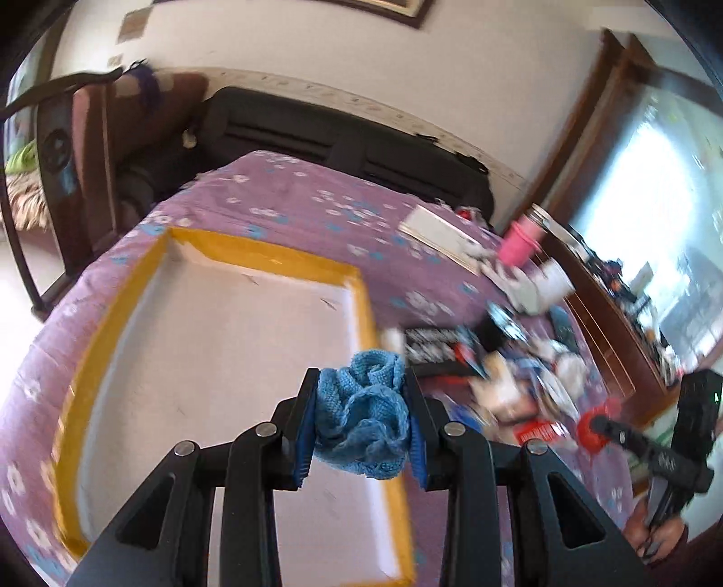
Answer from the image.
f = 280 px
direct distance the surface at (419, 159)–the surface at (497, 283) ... 1.193m
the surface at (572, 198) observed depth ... 1.179m
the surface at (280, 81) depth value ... 1.220m
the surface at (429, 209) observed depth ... 0.690m
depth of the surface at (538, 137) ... 1.399m
